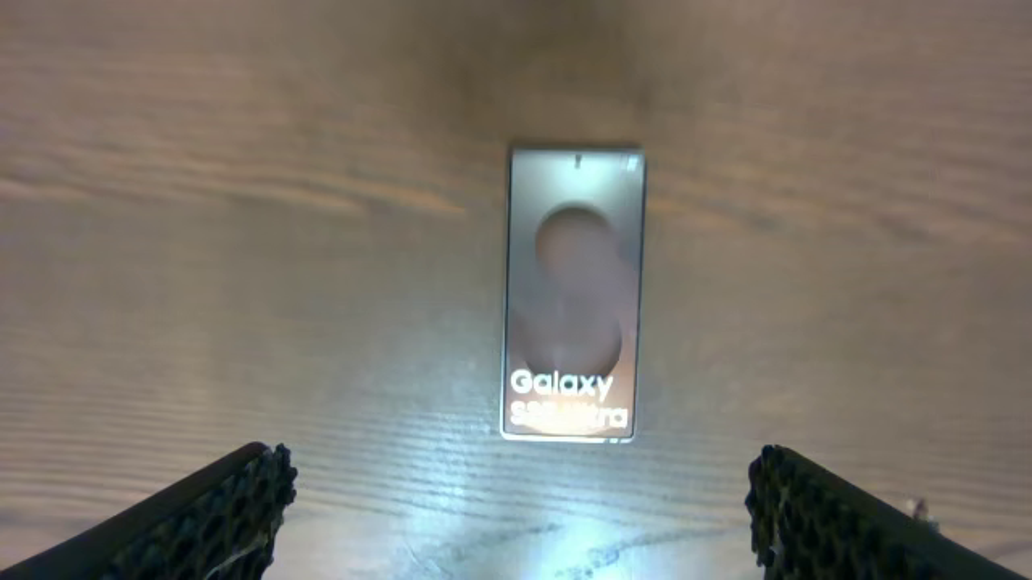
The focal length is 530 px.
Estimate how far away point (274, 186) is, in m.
0.297
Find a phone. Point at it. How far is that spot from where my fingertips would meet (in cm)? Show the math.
Where the fingertips would meet: pixel (514, 475), depth ≈ 9.5 cm
Phone: pixel (574, 186), depth ≈ 29.9 cm
Forward = object depth - fingertip depth = 29.9 - 9.5 = 20.4 cm
Right of the fingertips ≈ 3.2 cm
Down from the fingertips ≈ -9.3 cm
Straight-line distance = √(forward² + right² + down²) = √(20.4² + 3.2² + (-9.3)²) = 22.6 cm
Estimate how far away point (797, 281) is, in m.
0.309
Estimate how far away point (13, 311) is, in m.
0.297
